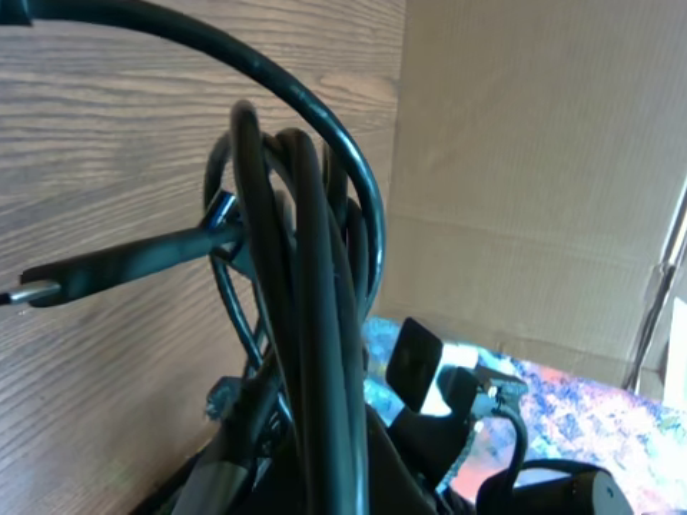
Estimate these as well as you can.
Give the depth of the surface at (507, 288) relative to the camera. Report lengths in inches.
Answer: 30.4 in
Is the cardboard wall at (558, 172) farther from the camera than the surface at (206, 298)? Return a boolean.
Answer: true
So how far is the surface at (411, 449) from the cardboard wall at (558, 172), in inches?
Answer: 22.0 in
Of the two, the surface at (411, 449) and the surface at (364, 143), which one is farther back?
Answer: the surface at (364, 143)
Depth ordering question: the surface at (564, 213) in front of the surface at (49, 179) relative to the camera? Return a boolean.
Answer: false
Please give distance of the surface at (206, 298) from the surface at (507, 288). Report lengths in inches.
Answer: 20.5 in
